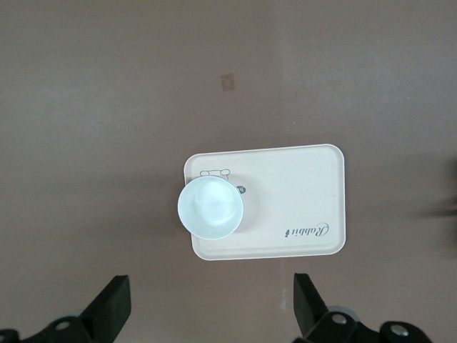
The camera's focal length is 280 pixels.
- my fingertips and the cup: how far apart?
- around 15.0 inches
